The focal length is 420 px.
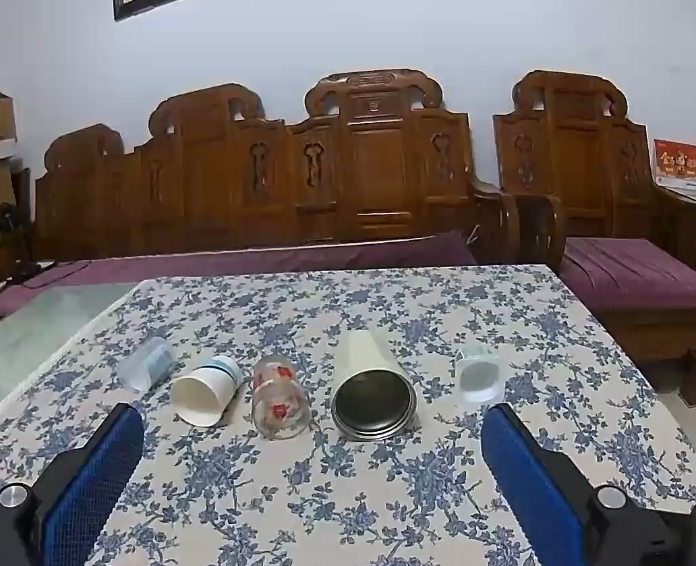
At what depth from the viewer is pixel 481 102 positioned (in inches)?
57.33

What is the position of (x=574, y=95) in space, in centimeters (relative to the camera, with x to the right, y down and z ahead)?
(91.7, -74.2, 135.5)

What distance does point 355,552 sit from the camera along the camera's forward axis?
30.1 cm

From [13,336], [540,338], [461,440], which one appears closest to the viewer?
[461,440]

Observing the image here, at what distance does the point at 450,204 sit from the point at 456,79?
1.646 ft

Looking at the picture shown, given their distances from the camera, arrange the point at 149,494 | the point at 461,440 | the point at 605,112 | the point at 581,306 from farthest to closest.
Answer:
the point at 605,112 → the point at 581,306 → the point at 461,440 → the point at 149,494

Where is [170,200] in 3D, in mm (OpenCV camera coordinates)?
(-750, -357, 1637)

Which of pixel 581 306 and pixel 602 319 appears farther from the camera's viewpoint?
pixel 602 319

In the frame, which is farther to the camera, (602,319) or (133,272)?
(133,272)

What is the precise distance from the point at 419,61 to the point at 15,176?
85.71 inches

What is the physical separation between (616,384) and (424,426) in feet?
0.92

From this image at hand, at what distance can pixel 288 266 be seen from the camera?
1.35m

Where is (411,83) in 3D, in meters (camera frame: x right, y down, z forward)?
(0.251, -0.755, 1.438)

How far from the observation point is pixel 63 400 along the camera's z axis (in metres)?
0.50

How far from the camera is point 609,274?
101.1 cm

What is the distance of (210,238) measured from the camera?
5.365 feet

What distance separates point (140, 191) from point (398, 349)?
59.87 inches

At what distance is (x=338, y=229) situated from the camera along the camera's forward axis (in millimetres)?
1569

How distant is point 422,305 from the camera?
2.447 feet

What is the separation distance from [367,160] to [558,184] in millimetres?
755

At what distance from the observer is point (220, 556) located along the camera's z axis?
11.58 inches

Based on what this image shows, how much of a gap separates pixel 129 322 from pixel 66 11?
1.91 metres

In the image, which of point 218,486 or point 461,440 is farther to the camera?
point 461,440
